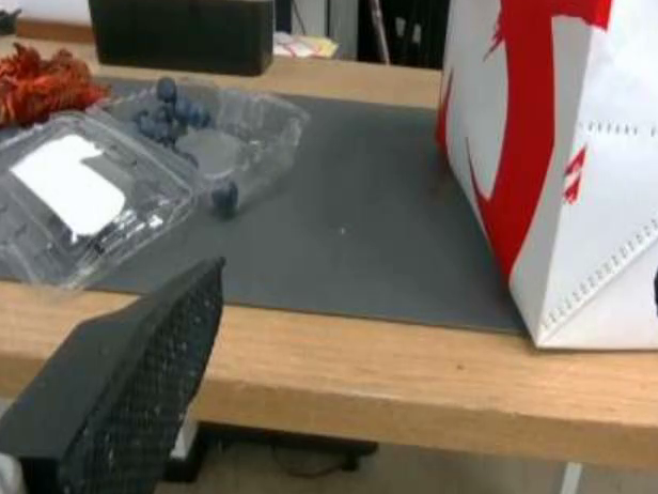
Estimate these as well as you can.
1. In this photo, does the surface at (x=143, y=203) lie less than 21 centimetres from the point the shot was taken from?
No.
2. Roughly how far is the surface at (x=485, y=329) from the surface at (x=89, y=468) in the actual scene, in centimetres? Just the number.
25.1
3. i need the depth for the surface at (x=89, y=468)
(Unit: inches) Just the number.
2.9
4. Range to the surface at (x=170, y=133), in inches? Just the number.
19.2
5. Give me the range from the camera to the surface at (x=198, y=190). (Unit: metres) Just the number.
0.379
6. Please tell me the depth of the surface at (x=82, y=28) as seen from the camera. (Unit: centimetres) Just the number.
88.4
